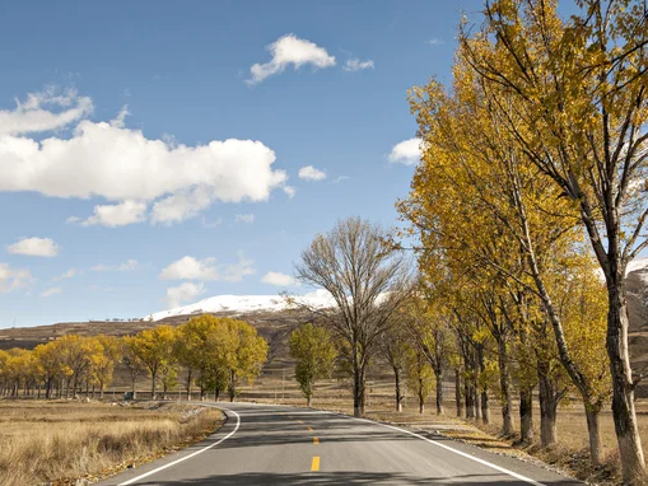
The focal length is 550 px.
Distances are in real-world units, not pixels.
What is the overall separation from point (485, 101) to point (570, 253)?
6666 millimetres

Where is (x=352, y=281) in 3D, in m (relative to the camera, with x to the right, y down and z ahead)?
(1.84, 2.54, 35.65)

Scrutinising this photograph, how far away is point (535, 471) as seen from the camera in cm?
1093

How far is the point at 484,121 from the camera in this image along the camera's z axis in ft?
47.9

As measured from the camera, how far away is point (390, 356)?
49.7m

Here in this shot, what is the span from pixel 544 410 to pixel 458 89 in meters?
10.6

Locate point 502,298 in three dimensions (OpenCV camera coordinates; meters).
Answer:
(6.38, 1.98, 19.41)

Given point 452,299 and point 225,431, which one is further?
point 225,431

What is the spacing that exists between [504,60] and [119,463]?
43.7 feet

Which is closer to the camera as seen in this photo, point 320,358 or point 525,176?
point 525,176

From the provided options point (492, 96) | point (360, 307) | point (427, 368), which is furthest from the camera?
point (427, 368)

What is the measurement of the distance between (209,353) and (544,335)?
66.4 m

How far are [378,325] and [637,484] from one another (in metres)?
26.0

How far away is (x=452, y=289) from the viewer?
15873mm

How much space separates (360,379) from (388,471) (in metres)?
26.9

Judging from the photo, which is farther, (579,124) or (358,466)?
(358,466)

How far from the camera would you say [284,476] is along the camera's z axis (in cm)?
1026

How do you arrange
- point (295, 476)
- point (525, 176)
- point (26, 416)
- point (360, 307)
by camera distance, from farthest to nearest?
point (26, 416) > point (360, 307) > point (525, 176) > point (295, 476)

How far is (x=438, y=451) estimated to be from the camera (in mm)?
14156

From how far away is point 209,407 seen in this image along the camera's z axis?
49832 millimetres

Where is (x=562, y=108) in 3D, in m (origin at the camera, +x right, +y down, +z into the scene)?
(4.79, -2.70, 10.89)

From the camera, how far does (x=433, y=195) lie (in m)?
16.3

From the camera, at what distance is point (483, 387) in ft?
70.7
